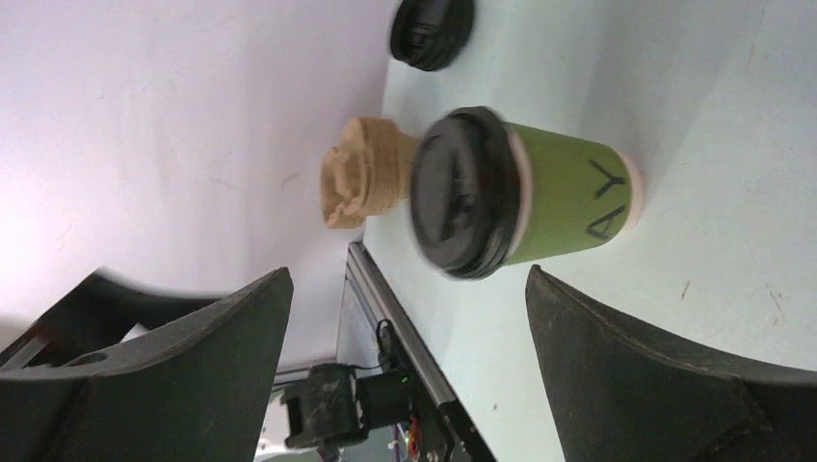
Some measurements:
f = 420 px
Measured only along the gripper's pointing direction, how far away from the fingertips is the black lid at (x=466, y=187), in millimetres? About 57 mm.
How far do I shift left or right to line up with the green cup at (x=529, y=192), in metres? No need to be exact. 0.05 m right.
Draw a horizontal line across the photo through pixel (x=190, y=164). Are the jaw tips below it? Yes.
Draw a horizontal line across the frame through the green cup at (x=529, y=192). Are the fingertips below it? Yes.
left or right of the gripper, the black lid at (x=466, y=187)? Right.
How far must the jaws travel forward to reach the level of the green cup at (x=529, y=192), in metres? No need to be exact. About 0.05 m.
